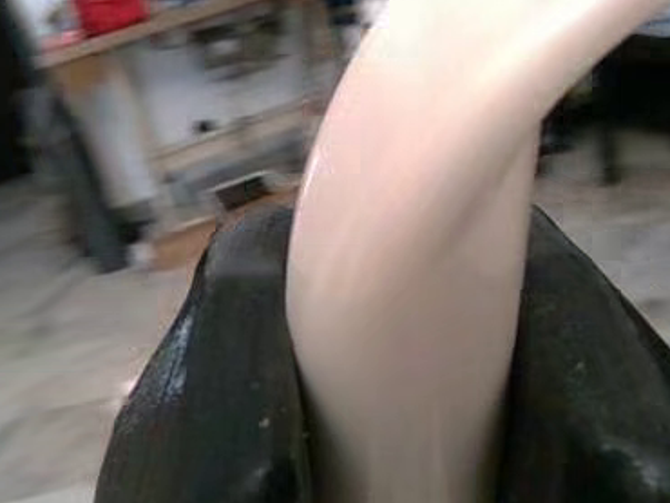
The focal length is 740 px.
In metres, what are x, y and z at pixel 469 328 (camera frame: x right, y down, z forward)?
(0.011, 0.006, 0.059)

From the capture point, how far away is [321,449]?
0.218 ft

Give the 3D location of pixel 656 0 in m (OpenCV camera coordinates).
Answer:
(0.028, -0.022, 0.064)

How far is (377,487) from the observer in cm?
6.8

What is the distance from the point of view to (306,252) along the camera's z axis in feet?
0.203

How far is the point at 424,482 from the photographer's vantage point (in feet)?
0.223

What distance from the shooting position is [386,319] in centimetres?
5.8

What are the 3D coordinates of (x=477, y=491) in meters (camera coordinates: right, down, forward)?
(0.014, 0.024, 0.072)

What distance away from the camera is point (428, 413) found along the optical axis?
0.205 feet

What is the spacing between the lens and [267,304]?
67 millimetres

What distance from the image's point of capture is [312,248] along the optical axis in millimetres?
61

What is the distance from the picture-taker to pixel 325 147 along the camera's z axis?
0.062 m
